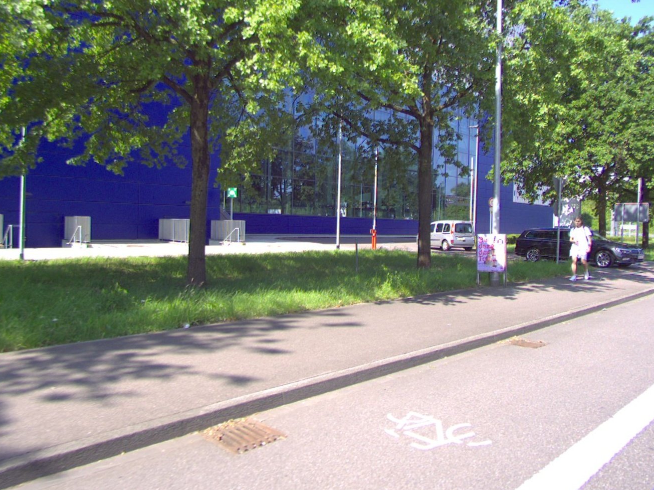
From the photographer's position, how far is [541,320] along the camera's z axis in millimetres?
8407

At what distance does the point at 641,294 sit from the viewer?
493 inches

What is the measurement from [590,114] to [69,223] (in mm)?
27617

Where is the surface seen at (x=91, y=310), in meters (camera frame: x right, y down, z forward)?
(-3.13, 0.85, 6.36)

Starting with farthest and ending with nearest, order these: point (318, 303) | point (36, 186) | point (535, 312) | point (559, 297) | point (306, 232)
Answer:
point (306, 232)
point (36, 186)
point (559, 297)
point (535, 312)
point (318, 303)

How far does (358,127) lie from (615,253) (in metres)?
11.0

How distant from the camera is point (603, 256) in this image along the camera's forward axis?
788 inches

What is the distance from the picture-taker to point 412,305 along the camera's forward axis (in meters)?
8.97

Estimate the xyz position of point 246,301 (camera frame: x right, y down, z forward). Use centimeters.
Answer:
(-129, 86, 777)

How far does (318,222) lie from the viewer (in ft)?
142

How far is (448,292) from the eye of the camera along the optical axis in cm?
1069

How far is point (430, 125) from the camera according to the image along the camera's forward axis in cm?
1752

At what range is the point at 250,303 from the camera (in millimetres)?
7575

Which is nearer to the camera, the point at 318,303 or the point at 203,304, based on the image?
the point at 203,304

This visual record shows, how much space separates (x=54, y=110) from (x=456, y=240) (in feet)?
72.9

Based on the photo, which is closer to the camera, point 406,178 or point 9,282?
point 9,282

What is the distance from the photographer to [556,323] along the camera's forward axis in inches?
344

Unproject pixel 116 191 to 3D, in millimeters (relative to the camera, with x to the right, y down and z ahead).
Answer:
(-10296, -2502, 23342)

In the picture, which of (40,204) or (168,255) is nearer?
(168,255)

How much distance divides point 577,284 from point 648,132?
701 inches

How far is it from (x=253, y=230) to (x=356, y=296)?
97.7ft

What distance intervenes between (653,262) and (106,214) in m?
24.6

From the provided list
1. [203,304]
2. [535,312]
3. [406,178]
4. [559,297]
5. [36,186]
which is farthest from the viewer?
[36,186]
